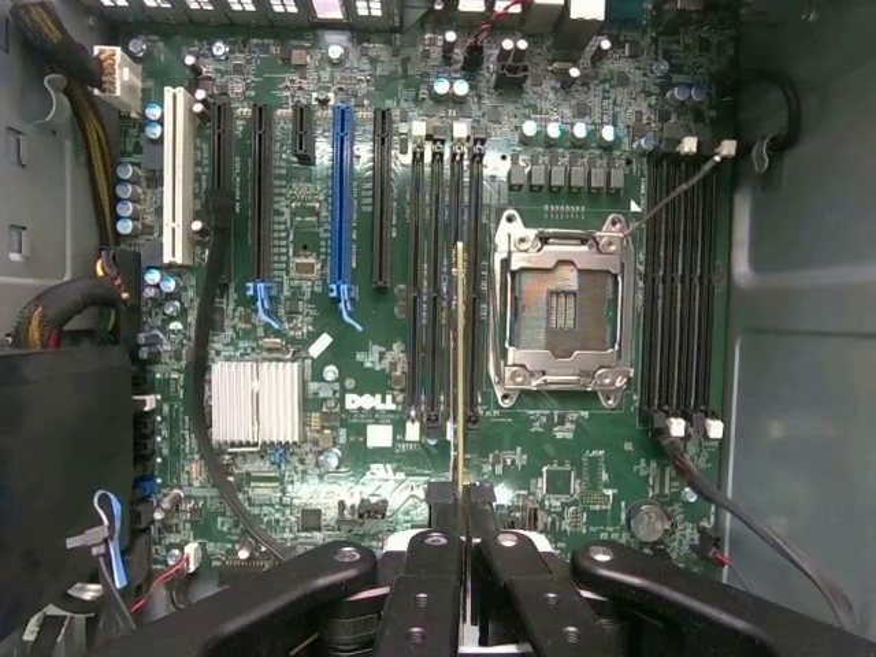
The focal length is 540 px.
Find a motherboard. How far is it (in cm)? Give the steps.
Location: (440, 314)
Endpoints: (144, 293), (726, 291)
Apparent size = sqrt((726 - 144)**2 + (293 - 291)**2) = 582 px
Physical size ~ 30.5 cm
Distance from the camera = focal length * physical size / apparent size = 540 * 30.5 / 582 = 28.3 cm
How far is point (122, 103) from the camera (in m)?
0.260
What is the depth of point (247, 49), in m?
0.276
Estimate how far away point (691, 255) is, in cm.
28.6
